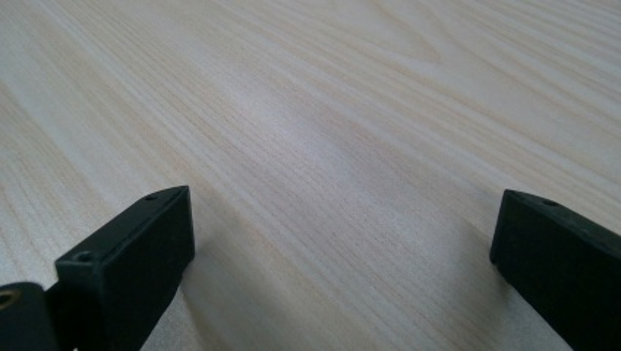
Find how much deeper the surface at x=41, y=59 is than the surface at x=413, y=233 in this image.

Approx. 1.4 inches

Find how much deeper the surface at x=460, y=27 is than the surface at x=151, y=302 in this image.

Approx. 3.2 inches

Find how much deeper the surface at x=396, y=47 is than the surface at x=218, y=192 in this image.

Approx. 1.3 inches

